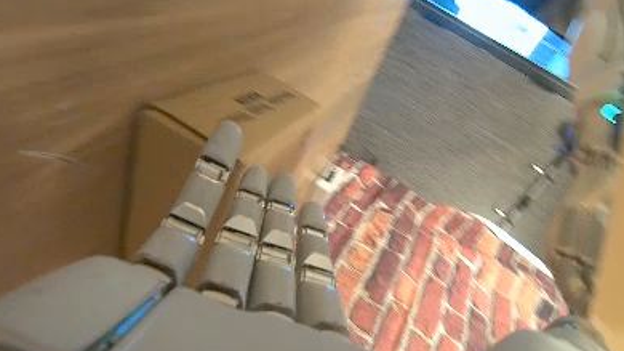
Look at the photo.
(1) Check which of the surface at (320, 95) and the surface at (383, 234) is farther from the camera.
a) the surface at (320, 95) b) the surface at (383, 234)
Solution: b
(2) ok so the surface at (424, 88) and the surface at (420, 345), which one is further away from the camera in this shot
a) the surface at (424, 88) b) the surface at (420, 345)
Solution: a
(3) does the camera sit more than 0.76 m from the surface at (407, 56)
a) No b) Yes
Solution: b
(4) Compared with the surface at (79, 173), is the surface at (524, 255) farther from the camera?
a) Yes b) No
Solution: a
